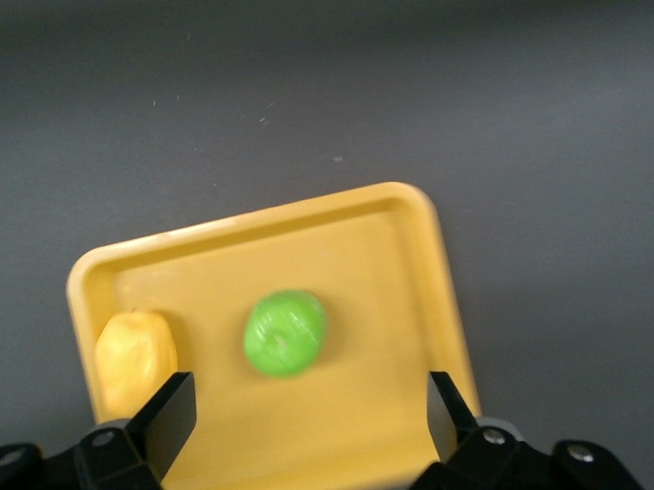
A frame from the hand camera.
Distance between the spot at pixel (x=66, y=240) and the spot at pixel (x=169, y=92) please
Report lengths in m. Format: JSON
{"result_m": 0.177}
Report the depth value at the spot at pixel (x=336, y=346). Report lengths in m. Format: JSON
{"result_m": 0.390}
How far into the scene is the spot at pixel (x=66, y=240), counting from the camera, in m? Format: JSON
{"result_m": 0.384}
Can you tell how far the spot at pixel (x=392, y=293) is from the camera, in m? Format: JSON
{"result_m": 0.391}
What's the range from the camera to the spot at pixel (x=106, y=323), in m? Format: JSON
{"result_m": 0.367}
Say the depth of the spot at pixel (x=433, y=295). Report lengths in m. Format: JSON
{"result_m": 0.371}
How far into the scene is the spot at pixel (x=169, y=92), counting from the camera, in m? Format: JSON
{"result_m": 0.387}
